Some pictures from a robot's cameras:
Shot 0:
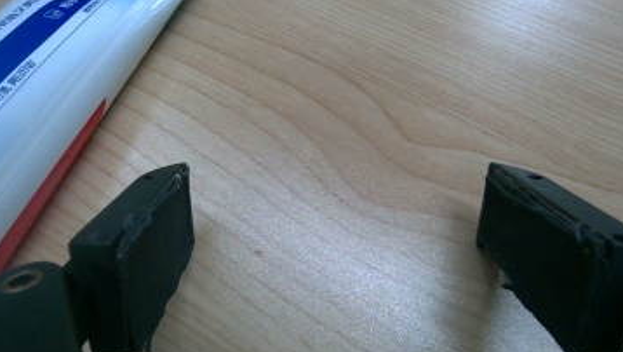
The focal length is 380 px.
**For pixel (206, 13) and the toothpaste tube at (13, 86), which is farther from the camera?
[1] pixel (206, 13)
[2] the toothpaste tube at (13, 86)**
1

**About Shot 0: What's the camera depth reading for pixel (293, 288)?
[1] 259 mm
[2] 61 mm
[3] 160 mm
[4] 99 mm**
4

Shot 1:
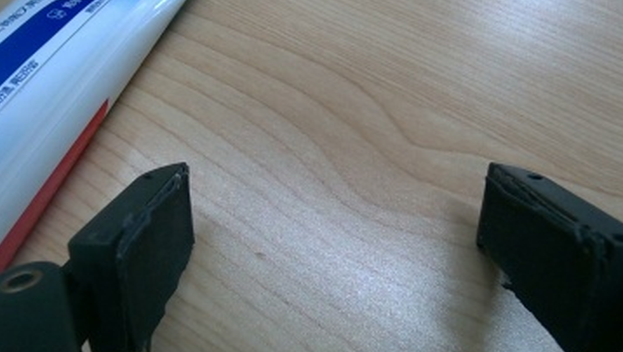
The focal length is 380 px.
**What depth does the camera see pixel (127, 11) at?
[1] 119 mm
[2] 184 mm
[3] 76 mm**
1

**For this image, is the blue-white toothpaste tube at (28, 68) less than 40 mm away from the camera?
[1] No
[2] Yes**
1

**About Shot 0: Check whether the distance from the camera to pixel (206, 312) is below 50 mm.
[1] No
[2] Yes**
1

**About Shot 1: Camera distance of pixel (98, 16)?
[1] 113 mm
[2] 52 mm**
1

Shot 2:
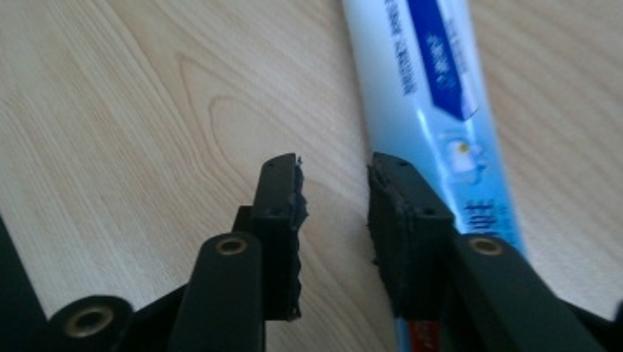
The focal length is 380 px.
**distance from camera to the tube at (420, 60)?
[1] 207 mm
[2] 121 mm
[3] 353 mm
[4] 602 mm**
2

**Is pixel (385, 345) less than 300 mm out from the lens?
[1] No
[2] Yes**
2

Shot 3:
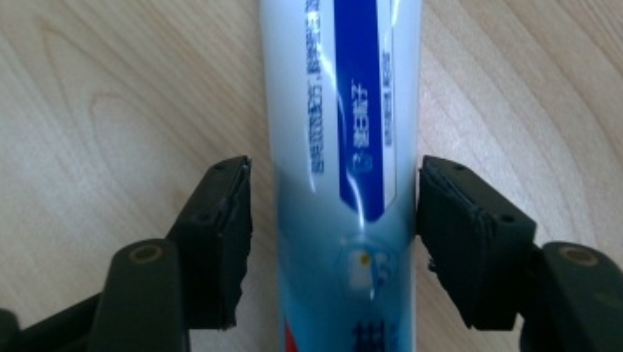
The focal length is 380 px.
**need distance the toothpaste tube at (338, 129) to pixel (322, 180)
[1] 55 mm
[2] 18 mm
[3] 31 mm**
2

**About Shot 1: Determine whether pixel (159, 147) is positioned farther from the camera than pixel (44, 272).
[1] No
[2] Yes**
2

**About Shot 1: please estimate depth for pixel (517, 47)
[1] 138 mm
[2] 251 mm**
1

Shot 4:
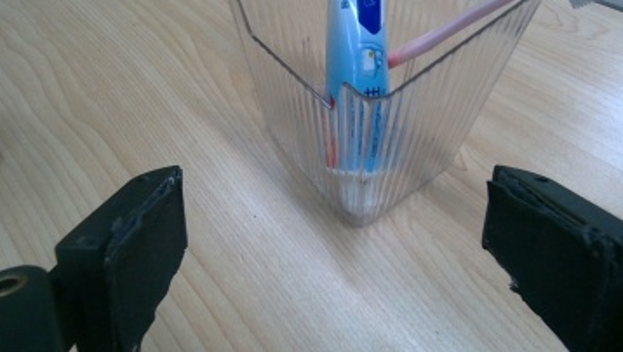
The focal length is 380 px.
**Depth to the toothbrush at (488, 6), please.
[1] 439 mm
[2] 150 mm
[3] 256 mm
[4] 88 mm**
2

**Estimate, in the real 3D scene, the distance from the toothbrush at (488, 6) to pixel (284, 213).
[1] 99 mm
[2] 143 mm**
2

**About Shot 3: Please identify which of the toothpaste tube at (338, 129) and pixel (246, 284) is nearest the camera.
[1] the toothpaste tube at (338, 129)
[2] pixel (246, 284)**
1

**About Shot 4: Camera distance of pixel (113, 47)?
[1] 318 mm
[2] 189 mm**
1

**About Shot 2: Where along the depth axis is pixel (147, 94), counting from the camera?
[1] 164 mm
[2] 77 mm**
1

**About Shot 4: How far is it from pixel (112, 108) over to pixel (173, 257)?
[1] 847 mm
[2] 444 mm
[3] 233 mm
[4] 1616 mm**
3

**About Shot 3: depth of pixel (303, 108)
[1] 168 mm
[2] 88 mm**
2

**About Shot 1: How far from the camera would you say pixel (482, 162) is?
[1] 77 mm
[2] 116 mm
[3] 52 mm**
2

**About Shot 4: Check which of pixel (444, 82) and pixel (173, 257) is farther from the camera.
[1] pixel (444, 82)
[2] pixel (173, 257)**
1

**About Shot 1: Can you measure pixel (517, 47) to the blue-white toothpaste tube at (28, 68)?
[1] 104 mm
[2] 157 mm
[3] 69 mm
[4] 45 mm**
2

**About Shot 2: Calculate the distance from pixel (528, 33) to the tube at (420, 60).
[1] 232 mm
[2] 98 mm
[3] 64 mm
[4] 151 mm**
3

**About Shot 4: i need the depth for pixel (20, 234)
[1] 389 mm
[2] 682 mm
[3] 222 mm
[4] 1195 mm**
3

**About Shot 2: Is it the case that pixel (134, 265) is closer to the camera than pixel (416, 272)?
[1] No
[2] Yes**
1

